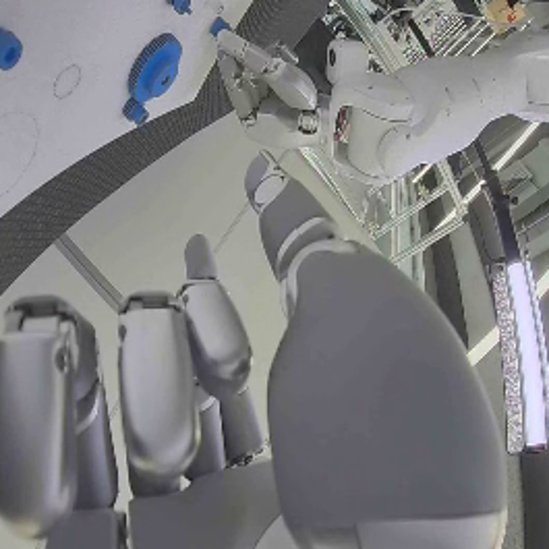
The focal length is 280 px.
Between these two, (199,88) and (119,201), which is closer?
(199,88)

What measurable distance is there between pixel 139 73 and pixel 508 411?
790mm

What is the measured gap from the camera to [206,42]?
29.7 cm

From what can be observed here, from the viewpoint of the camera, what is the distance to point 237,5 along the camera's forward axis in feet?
0.928

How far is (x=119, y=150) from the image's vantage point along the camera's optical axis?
0.315 m

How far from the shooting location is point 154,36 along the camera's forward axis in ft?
0.681

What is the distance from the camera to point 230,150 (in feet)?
4.454

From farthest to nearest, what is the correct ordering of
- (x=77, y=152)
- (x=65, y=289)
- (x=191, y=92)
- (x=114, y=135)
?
(x=65, y=289)
(x=191, y=92)
(x=114, y=135)
(x=77, y=152)

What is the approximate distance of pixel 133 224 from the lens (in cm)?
109.7

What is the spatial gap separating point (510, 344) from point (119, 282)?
130.6cm

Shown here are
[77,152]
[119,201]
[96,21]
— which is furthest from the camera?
[119,201]

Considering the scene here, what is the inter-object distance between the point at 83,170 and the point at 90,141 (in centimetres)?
4.5

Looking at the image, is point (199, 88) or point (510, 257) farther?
point (510, 257)

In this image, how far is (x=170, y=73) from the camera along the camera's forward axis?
24.6 centimetres

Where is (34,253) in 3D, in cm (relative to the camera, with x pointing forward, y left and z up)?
(26.4, 28.9, 2.5)

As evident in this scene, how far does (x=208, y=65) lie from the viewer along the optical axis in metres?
0.355

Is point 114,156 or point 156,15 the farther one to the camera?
point 114,156

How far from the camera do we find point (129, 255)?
108.0 centimetres

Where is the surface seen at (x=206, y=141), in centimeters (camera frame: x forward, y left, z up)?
(128.7, 32.9, 51.8)

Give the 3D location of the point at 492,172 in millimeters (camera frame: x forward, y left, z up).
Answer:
(619, -595, 233)

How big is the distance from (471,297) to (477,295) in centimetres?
7.8

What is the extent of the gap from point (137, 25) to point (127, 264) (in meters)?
1.031

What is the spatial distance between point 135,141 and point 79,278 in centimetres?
78.5
